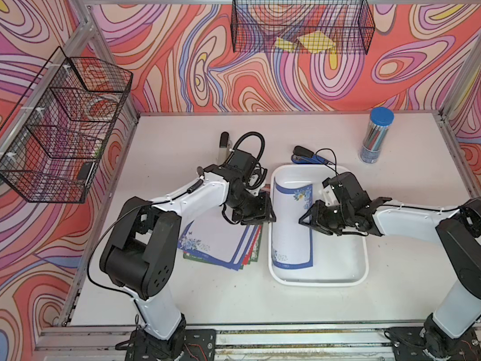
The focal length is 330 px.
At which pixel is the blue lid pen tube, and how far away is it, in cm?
(381, 118), 94.9 cm
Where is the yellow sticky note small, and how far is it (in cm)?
(289, 46), 85.0 cm
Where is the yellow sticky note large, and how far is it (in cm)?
(316, 42), 92.5 cm
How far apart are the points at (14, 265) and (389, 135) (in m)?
0.991
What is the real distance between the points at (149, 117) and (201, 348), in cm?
82.2
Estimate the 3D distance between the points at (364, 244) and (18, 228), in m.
0.803
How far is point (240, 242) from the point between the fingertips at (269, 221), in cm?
10.3
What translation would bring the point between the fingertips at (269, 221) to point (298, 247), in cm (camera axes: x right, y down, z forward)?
7.8, 6.6, -1.6
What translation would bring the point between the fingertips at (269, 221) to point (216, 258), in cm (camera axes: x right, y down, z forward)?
-14.3, 9.5, -1.7
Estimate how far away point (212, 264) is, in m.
0.868
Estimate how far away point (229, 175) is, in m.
0.681
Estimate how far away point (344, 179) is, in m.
0.751
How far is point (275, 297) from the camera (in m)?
0.829
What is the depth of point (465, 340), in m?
0.748
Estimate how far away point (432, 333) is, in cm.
66.0
